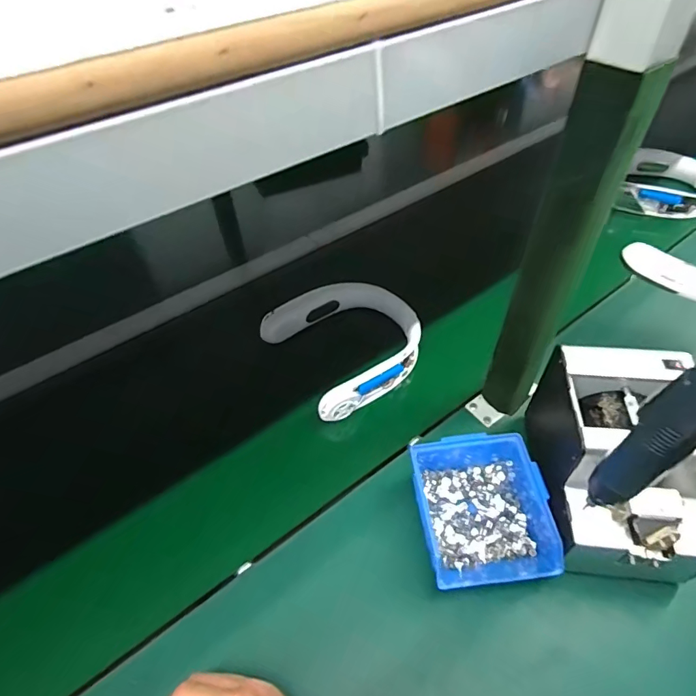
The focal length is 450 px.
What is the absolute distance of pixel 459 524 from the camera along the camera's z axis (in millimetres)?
488

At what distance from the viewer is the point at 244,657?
433mm

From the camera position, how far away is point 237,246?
131.9 cm

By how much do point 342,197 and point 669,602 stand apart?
1.195m

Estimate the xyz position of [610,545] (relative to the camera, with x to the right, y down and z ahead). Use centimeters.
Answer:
(23.4, 17.6, 40.6)

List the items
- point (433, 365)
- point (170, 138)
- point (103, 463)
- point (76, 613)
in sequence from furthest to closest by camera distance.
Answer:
1. point (103, 463)
2. point (433, 365)
3. point (76, 613)
4. point (170, 138)

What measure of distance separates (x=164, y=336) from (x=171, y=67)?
0.710m

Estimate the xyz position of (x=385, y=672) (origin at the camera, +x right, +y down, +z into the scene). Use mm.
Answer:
(34, 298, 421)

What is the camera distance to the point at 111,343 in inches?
29.86

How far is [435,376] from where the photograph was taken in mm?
660

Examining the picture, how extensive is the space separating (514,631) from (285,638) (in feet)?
0.716

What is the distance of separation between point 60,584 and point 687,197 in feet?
3.752

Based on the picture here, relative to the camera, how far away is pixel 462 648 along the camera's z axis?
1.396ft

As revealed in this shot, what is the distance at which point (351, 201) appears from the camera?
137.3cm

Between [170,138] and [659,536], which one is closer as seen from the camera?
[170,138]

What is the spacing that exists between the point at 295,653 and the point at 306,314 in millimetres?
426

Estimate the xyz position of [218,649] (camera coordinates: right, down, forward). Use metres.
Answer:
(-0.125, 0.290, 0.442)

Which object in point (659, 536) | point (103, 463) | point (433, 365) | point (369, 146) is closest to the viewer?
point (659, 536)

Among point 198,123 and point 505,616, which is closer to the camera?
point 198,123

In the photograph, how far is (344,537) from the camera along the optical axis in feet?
1.611

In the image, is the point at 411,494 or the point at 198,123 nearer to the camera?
the point at 198,123

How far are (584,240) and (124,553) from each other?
55.2 cm

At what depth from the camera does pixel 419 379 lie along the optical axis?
65.5 centimetres
